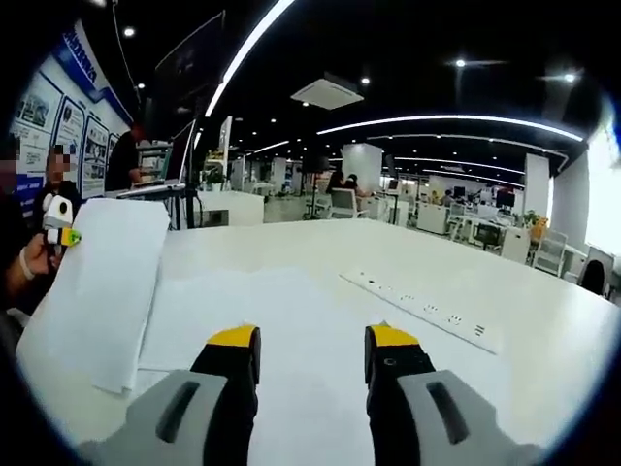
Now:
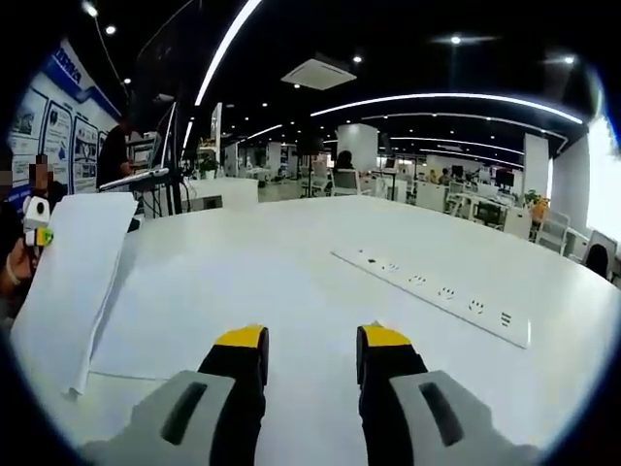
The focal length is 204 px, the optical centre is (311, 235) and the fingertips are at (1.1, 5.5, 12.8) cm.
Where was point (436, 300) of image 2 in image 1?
[421, 314]
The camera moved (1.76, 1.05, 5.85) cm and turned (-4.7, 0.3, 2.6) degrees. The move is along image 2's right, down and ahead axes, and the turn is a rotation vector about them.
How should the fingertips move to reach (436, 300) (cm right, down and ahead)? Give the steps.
Same point in image 1: (421, 314)
Lens distortion: large, but it mostly cancels out here
Corrected for the turn = (421, 314) rotated by (4.7, -0.3, -2.6) degrees = (420, 290)
Disparity in x = 420 − 436 = -16 px
Pixels from centre = 420 − 311 = 109 px
Depth = (focal length × move right − pixels from centre × move ahead) ÷ disparity = (204 × 1.76 − 109 × 5.85) ÷ (-16) = (359.04 − 637.65) ÷ (-16) = -278.61 ÷ (-16) = 17.4 cm
Right of the camera ≈ 12.8 cm
Down from the camera ≈ 6.6 cm
From the fingertips = (right, down, depth) − fingertips = (12.8, 6.6, 17.4) − (1.1, 5.5, 12.8) = (11.7, 1.1, 4.6) cm
Would closing now pinch that exact spot? no
